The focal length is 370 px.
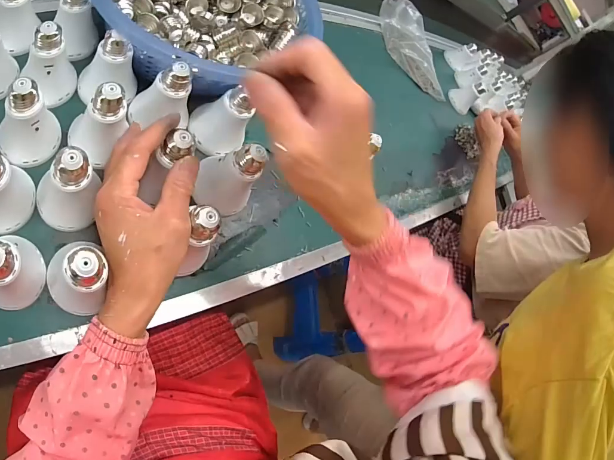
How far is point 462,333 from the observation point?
12.13 inches

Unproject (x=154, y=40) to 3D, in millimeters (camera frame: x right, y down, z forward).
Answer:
(-125, -167, 268)

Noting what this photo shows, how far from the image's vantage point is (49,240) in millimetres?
265

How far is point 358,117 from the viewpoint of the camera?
0.729 feet

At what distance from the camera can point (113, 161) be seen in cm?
25.7

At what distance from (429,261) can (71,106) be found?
0.37 m

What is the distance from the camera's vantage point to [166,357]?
422 millimetres

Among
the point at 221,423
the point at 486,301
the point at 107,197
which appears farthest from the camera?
the point at 486,301

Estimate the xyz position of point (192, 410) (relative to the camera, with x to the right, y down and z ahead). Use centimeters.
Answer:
(-12.1, 21.0, 36.9)

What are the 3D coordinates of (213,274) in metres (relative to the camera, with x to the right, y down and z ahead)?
(-0.091, 0.044, 0.350)

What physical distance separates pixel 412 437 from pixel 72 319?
0.31 metres

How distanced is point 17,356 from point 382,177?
506 millimetres

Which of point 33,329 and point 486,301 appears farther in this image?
point 486,301

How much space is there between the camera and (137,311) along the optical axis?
0.777ft

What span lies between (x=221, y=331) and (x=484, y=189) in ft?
1.71

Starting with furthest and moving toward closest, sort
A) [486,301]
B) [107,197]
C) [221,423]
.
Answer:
[486,301] → [221,423] → [107,197]

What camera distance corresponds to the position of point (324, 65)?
0.21m

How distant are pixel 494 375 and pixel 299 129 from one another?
1.152 ft

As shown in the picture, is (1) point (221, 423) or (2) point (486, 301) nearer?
(1) point (221, 423)

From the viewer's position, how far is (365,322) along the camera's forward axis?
0.32 m

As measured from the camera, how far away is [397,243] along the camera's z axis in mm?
266

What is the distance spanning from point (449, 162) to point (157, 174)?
583 mm
